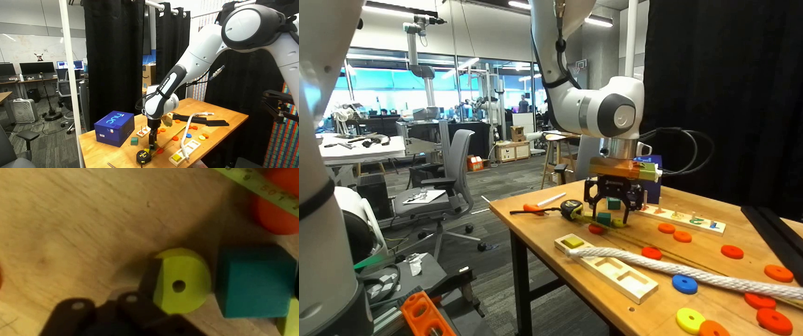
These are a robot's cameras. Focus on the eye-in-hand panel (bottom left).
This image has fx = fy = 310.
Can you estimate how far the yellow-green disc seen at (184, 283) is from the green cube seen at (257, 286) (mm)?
37 millimeters
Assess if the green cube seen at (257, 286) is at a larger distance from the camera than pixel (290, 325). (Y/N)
N
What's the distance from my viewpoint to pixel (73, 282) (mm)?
173 millimeters
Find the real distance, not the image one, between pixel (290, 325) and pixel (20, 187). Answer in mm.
160 millimeters
